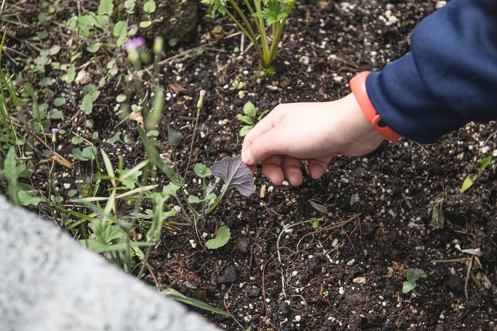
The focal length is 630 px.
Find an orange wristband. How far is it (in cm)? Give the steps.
Pixel: (369, 107)
Opposite edges: (353, 77), (391, 141)
Span in pixels = sqrt((391 - 353)**2 + (141 - 77)**2) = 74 px
True span ~ 6.3 cm
Distance = focal length * true span / span in pixels = 630 * 6.3 / 74 = 53.6 cm
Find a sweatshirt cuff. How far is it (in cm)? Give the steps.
Pixel: (409, 102)
Opposite edges: (376, 71), (444, 133)
Span in pixels = sqrt((444 - 376)**2 + (133 - 71)**2) = 92 px
True span ~ 7.6 cm
Distance = focal length * true span / span in pixels = 630 * 7.6 / 92 = 52.0 cm
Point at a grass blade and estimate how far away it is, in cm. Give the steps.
Pixel: (158, 158)
Opposite edges: (137, 126), (179, 185)
Span in pixels = sqrt((179 - 137)**2 + (185 - 126)**2) = 72 px
True span ~ 6.2 cm
Distance = focal length * true span / span in pixels = 630 * 6.2 / 72 = 54.2 cm
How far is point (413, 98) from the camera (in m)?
0.512
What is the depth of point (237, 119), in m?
0.671
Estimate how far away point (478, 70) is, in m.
0.474
